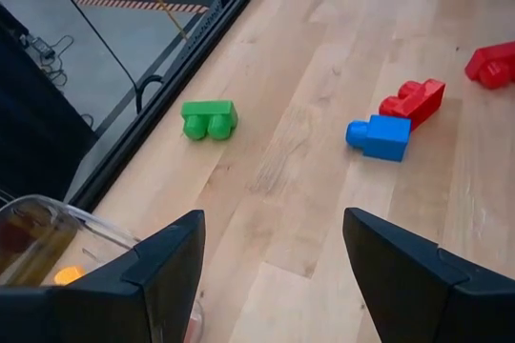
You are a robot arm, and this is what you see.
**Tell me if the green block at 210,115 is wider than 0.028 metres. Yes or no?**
yes

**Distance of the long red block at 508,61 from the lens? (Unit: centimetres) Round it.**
33 centimetres

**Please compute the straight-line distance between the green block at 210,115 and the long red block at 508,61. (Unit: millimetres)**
335 millimetres

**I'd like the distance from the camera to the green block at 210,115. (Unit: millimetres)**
370 millimetres

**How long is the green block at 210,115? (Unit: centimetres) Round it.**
6 centimetres

